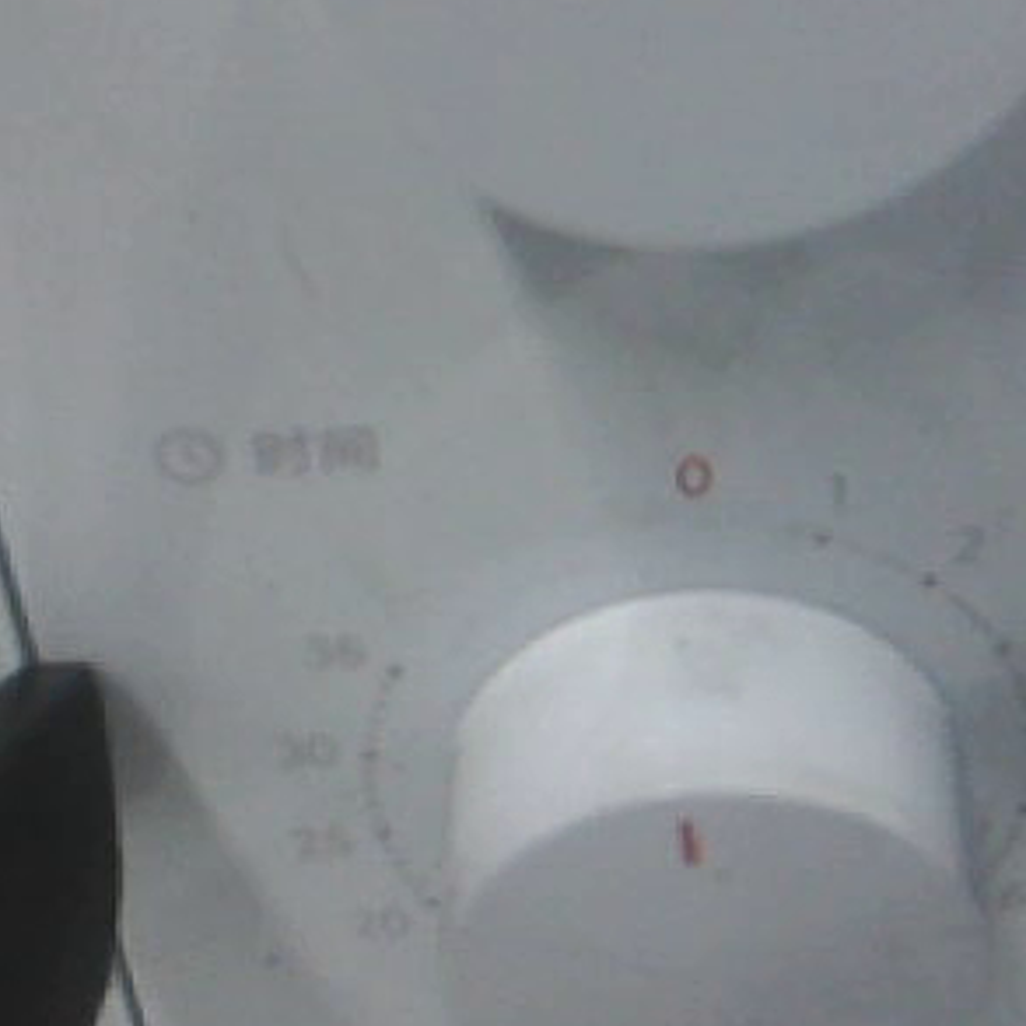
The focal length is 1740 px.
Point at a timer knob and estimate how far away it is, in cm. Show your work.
Position in the image: (716, 926)
Edge pixels: (449, 864), (968, 864)
Apparent size = 968 - 449 = 519 px
Actual size: about 3.3 cm
Distance from the camera = focal length * actual size / apparent size = 1740 * 3.3 / 519 = 11.1 cm
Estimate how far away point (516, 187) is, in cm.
8.4
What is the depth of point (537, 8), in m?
0.079
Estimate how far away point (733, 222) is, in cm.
8.5
